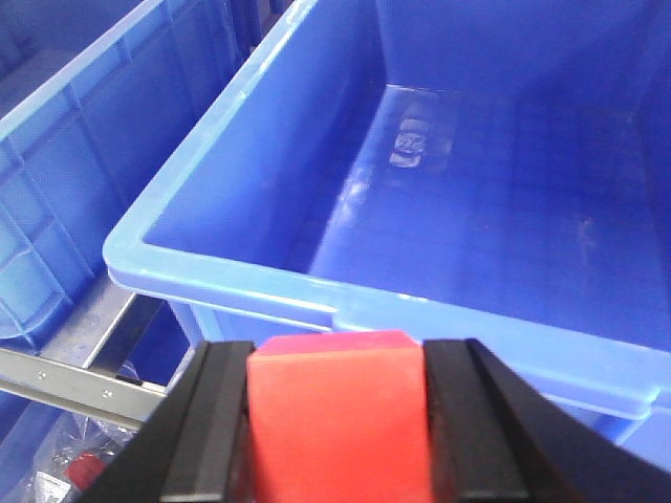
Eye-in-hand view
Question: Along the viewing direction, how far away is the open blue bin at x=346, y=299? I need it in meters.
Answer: 0.221 meters

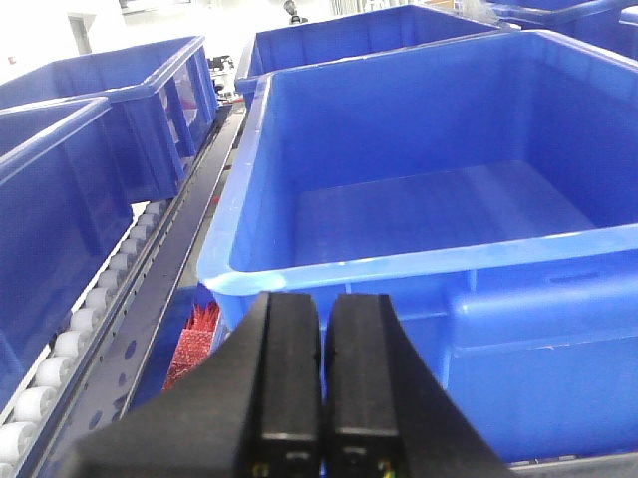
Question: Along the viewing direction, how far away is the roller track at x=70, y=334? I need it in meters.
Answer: 0.461 meters

